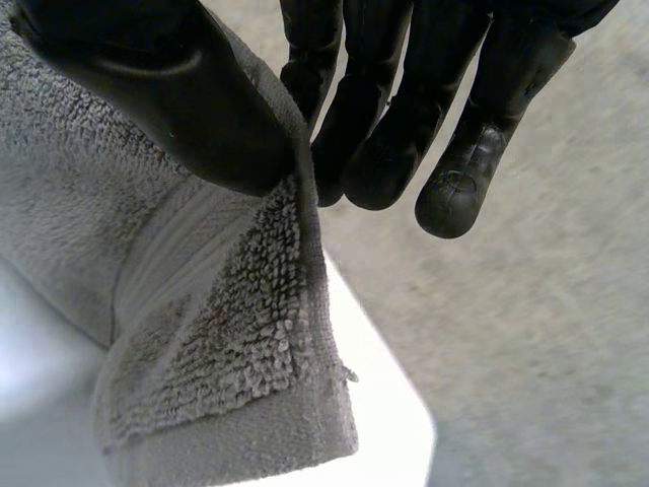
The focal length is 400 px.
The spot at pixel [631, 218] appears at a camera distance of 58.8 cm.
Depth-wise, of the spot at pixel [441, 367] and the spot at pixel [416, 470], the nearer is the spot at pixel [416, 470].
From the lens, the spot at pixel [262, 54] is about 78.2 cm away.
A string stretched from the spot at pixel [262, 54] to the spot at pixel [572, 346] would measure 76.3 cm.
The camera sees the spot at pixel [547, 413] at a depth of 66.8 cm.
